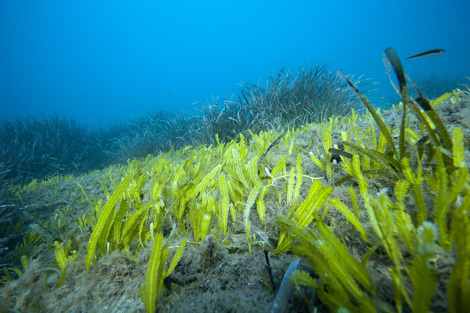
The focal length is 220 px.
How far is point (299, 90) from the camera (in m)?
2.334
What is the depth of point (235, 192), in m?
0.698
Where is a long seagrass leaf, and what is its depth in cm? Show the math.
Pixel: (403, 94)
Opposite edges: (392, 48), (403, 155)
Span in pixels = sqrt((403 - 392)**2 + (155 - 48)**2) = 108 px
Physical span ~ 25.6 cm
Distance = focal length * physical span / span in pixels = 220 * 25.6 / 108 = 52.1 cm
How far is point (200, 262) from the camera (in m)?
0.491
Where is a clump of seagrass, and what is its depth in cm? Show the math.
Pixel: (277, 104)
Opposite edges: (192, 124), (370, 83)
Span in pixels = sqrt((370 - 192)**2 + (124 - 83)**2) = 183 px
Physical span ~ 189.6 cm
Distance = focal length * physical span / span in pixels = 220 * 189.6 / 183 = 227.9 cm
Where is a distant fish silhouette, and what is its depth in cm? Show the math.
Pixel: (427, 54)
Opposite edges: (406, 58), (445, 50)
Span in pixels = sqrt((445 - 406)**2 + (58 - 50)**2) = 40 px
Physical span ~ 10.2 cm
Distance = focal length * physical span / span in pixels = 220 * 10.2 / 40 = 56.1 cm
